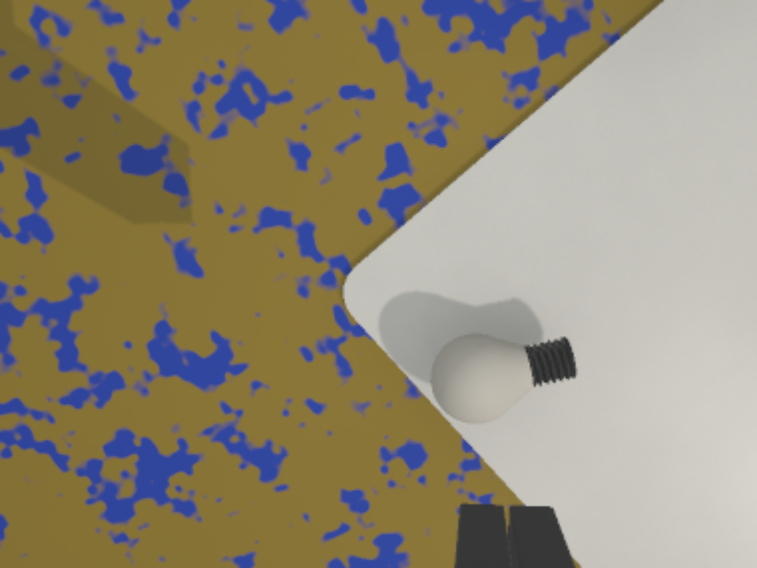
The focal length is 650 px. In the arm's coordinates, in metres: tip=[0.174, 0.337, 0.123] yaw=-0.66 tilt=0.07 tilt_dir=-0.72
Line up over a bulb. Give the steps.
Bulb: pixel (495, 373)
Where the gripper would land: (470, 414)
Gap right in the image ≈ 0.006 m
Gap up in the image ≈ 0.011 m
Image right, in the arm's axes = (cos(yaw), sin(yaw)) = (cos(-0.66), sin(-0.66)) = (0.790, -0.613)
Image up, in the arm's axes = (-sin(yaw), cos(yaw)) = (0.613, 0.790)
Move = gap right × image right + gap up × image up = 0.006 × (0.790, -0.613) + 0.011 × (0.613, 0.790) = (0.011, 0.005) m
New position = tip + move = (0.174, 0.337) + (0.011, 0.005) = (0.185, 0.342) m
Distance to move = √(0.011² + 0.005²) = 0.012 m
Lined up before the move (within 0.02 m)? 0.012 < 0.02, so yes
